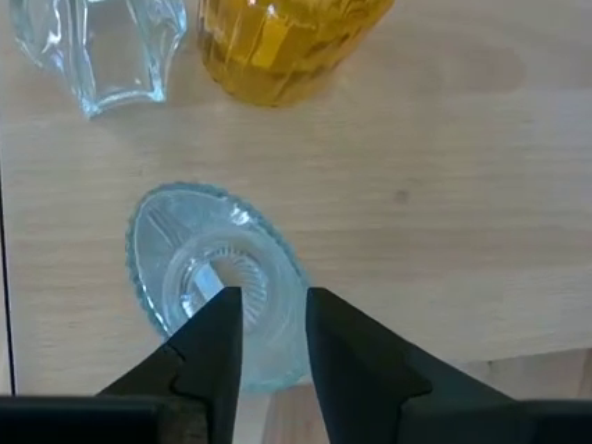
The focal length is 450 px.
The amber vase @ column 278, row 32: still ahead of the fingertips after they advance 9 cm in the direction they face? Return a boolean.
false
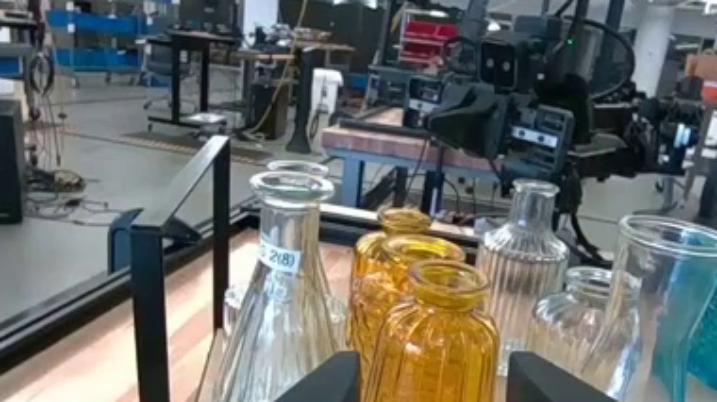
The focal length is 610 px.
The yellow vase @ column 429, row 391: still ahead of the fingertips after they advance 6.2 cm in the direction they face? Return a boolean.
true
